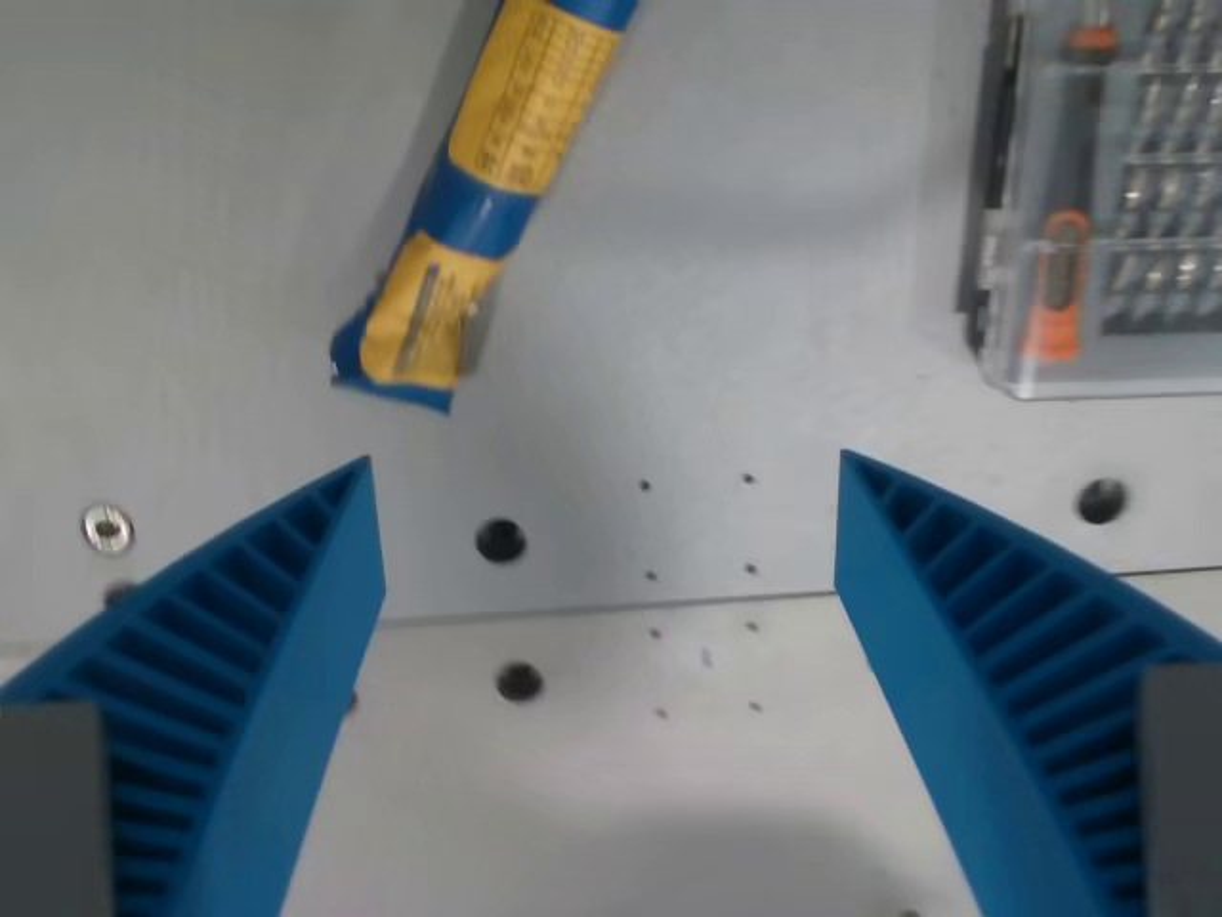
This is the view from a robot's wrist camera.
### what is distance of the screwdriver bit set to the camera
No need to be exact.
0.34 meters

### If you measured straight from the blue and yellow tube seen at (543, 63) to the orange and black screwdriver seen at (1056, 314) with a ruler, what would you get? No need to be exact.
0.17 meters

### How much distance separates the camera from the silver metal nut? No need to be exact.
0.41 meters

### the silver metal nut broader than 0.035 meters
Nope

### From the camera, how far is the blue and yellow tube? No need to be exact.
0.31 meters

